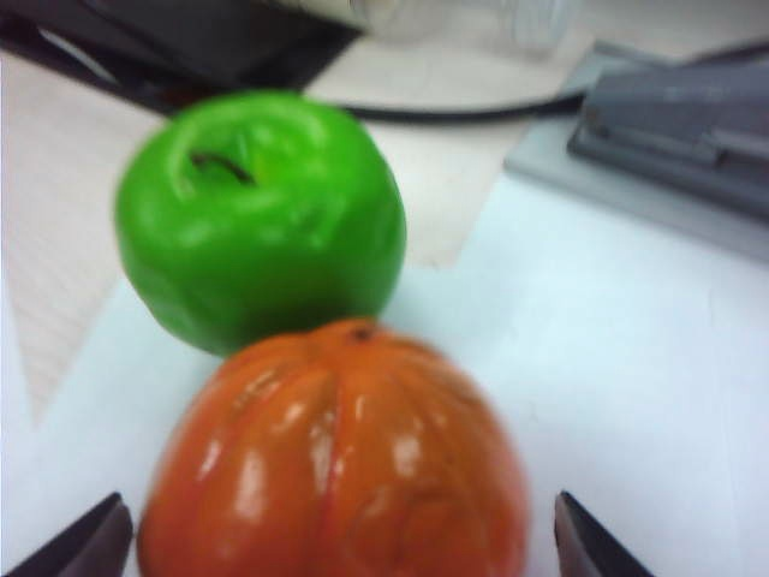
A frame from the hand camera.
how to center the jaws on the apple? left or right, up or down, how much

2.4 cm to the left / 2.7 cm up.

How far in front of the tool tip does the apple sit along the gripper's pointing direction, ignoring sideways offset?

6.0 cm.

